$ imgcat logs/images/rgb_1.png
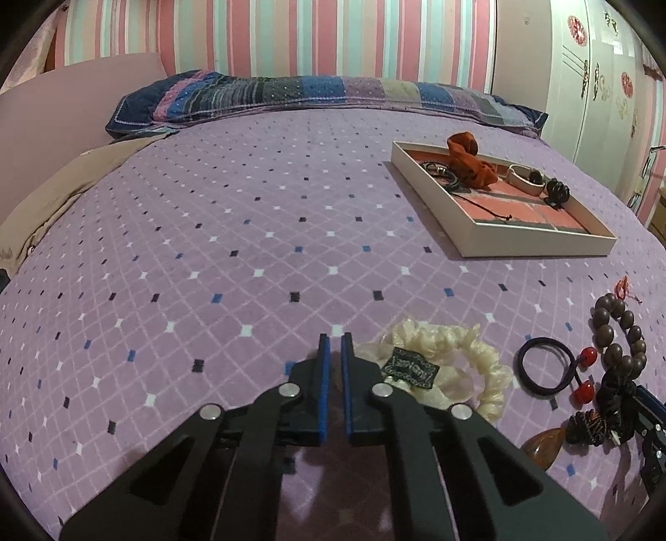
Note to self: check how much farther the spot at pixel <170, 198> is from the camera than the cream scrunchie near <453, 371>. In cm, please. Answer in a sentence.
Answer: From the viewpoint, the spot at pixel <170, 198> is farther than the cream scrunchie near <453, 371> by approximately 17.6 centimeters.
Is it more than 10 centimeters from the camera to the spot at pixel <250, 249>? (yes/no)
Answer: Yes.
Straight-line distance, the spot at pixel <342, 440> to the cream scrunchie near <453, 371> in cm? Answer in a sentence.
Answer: The cream scrunchie near <453, 371> lies at a distance from the spot at pixel <342, 440> of about 6.2 centimeters.
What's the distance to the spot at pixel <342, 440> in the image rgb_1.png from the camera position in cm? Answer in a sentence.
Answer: Seen from the camera, the spot at pixel <342, 440> in the image rgb_1.png lies at a depth of 9.8 centimeters.
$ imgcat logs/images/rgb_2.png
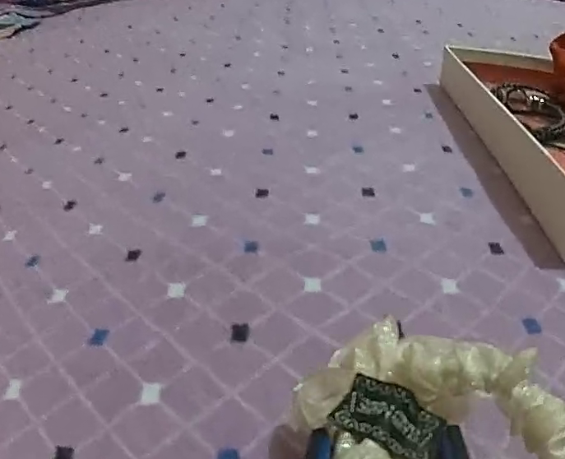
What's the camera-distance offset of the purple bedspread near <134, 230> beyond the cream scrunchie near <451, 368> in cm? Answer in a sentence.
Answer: Relative to the camera, the purple bedspread near <134, 230> is deeper than the cream scrunchie near <451, 368> by 12.9 centimeters.
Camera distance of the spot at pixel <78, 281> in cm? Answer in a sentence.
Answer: In camera coordinates, the spot at pixel <78, 281> has a depth of 20.5 centimeters.
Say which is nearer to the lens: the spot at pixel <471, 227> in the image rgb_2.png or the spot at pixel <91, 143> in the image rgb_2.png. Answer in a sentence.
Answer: Of the spot at pixel <471, 227> in the image rgb_2.png and the spot at pixel <91, 143> in the image rgb_2.png, the camera is closer to the spot at pixel <471, 227> in the image rgb_2.png.
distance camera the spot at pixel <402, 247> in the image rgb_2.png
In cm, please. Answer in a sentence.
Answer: As far as I can tell, the spot at pixel <402, 247> in the image rgb_2.png is 21.3 centimeters from the camera.
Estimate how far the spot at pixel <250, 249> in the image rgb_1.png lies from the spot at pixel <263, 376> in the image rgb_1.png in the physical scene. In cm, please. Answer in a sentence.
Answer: The distance of the spot at pixel <263, 376> in the image rgb_1.png from the spot at pixel <250, 249> in the image rgb_1.png is about 11.2 centimeters.
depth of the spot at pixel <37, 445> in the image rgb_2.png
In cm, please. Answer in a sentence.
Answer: Looking through the camera, the spot at pixel <37, 445> in the image rgb_2.png is about 13.8 centimeters away.
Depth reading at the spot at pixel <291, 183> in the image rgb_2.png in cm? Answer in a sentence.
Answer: The distance between the lens and the spot at pixel <291, 183> in the image rgb_2.png is 26.3 centimeters.
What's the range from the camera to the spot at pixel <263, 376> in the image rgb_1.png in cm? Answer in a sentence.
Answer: The camera sees the spot at pixel <263, 376> in the image rgb_1.png at a depth of 12.1 centimeters.
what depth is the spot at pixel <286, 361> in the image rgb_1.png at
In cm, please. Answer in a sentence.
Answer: Seen from the camera, the spot at pixel <286, 361> in the image rgb_1.png lies at a depth of 12.8 centimeters.
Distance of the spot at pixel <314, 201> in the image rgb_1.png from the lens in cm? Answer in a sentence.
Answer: The distance between the lens and the spot at pixel <314, 201> in the image rgb_1.png is 26.5 centimeters.
